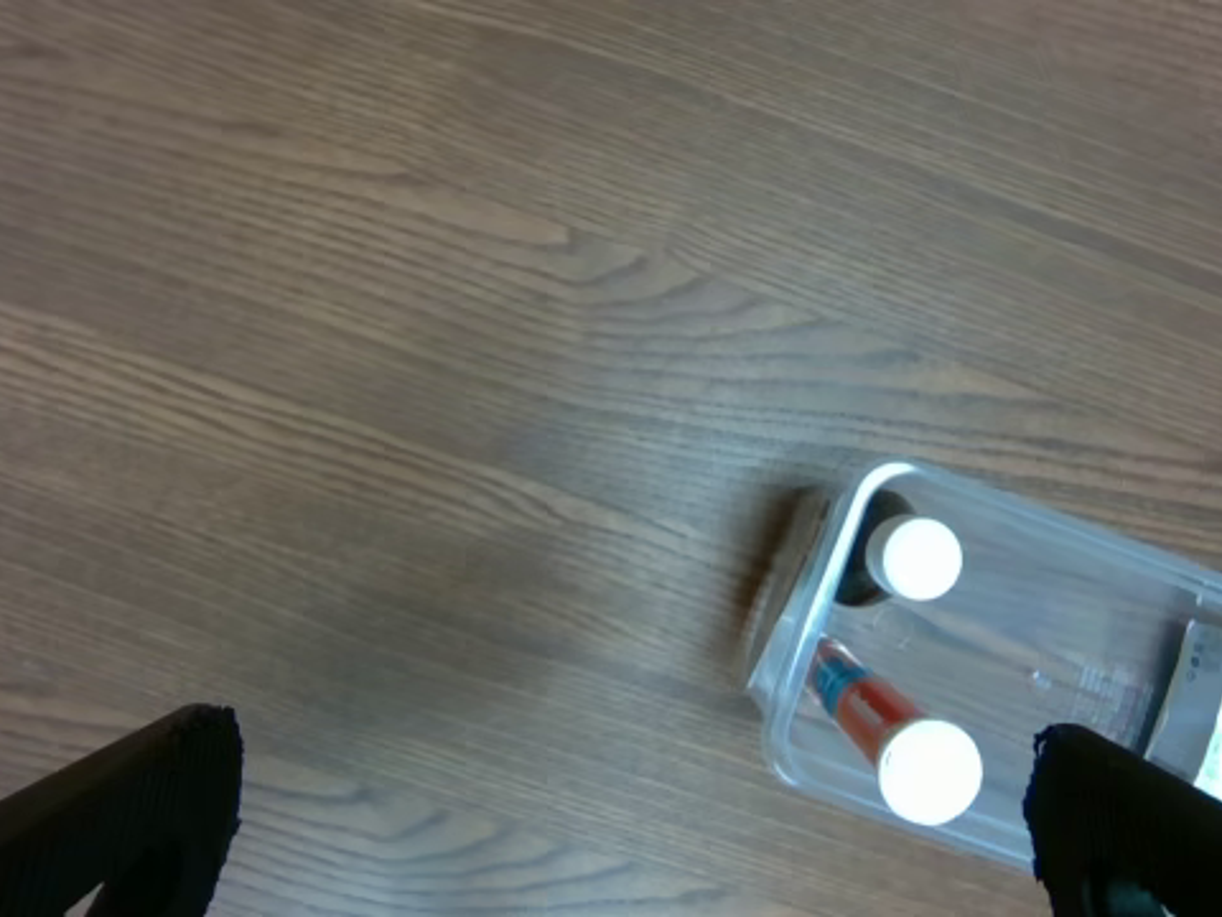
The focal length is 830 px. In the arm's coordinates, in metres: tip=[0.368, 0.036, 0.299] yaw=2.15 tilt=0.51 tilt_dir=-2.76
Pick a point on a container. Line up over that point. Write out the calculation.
Container: at (1045, 645)
Spot straight below the gripper: (562, 555)
Error right in the picture ≈ 0.245 m
Error up in the picture ≈ -0.047 m
Picture right, in the arm's axes = (cos(yaw), sin(yaw)) = (cos(2.15), sin(2.15)) = (-0.547, 0.837)
Picture up, in the arm's axes = (-sin(yaw), cos(yaw)) = (-0.837, -0.547)
Move = error right · picture right + error up · picture up = 0.245 · (-0.547, 0.837) + (-0.047) · (-0.837, -0.547) = (-0.095, 0.231) m
Target = tip + move = (0.368, 0.036) + (-0.095, 0.231) = (0.273, 0.267) m
Length of the move = √((-0.095)² + 0.231²) = 0.250 m
Lined up already (within 0.02 m)? 0.250 ≥ 0.02, so no
